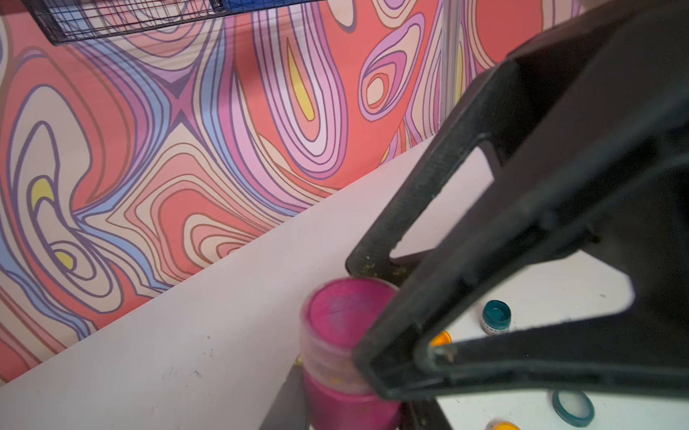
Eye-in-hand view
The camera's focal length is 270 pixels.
the point at (319, 321) vs the point at (358, 169), which is further away -> the point at (358, 169)
How far is the point at (102, 17) from where the picture was taken? A rough figure will do. -> 36 cm
In this image, is the point at (215, 189) over 30 cm away from the camera? Answer yes or no. -> yes
Let me know the depth of the point at (142, 84). A rough figure will do. -> 42 cm
Can you estimate how far the point at (193, 27) is from the point at (319, 321)? A rough figure will do. -> 52 cm
For this image, determine the depth of the point at (354, 176). A rough figure will do. -> 73 cm
Say the depth of the point at (193, 27). A rough figure will do. -> 43 cm
Any idea how far the point at (354, 176) is from the point at (142, 84)? A rough figure will do. -> 47 cm
